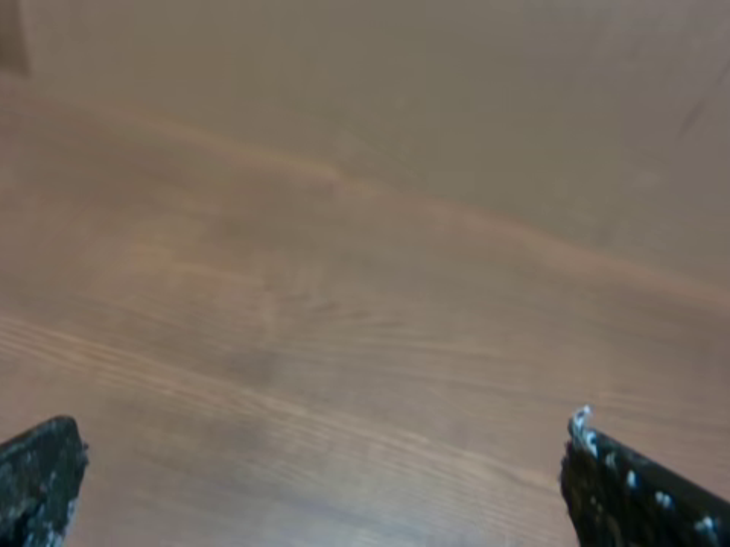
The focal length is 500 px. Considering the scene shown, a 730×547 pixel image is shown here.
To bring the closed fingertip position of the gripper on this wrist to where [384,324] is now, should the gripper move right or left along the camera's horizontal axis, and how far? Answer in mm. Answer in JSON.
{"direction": "right", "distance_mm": 25}

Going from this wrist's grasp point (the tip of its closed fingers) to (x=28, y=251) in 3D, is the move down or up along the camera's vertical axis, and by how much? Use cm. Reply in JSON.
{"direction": "up", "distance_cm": 5.4}

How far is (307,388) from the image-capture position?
1.290 feet

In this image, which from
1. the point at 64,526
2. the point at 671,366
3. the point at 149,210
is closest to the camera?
the point at 64,526

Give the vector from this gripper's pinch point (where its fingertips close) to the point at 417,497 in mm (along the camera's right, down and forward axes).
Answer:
(44, 124, 255)

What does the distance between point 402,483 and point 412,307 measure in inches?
7.36

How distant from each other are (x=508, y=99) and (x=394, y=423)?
40.8 centimetres

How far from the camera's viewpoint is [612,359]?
521mm

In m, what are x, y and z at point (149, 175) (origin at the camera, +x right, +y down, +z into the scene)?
(-0.246, -0.112, 0.548)

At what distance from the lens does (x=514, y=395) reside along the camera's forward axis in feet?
1.466

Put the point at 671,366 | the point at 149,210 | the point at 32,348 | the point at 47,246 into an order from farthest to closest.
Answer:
the point at 671,366 > the point at 149,210 > the point at 47,246 > the point at 32,348

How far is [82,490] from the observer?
291 mm

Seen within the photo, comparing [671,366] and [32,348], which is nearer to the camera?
[32,348]

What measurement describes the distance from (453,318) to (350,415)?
16.9cm

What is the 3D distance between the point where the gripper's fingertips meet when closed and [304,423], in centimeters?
28.8

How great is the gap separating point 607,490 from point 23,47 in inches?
31.84

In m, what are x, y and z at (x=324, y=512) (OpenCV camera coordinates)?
(-0.027, 0.158, 0.324)

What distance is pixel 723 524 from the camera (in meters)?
0.062

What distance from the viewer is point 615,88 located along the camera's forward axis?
57.3 cm

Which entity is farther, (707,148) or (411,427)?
(707,148)

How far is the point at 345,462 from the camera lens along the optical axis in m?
0.355

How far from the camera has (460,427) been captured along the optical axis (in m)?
0.405

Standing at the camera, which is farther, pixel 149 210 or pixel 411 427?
pixel 149 210

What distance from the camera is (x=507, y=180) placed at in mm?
657

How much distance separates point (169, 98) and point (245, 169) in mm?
157

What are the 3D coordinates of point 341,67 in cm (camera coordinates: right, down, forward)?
(-2.9, -24.8, 59.3)

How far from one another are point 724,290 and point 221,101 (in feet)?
2.352
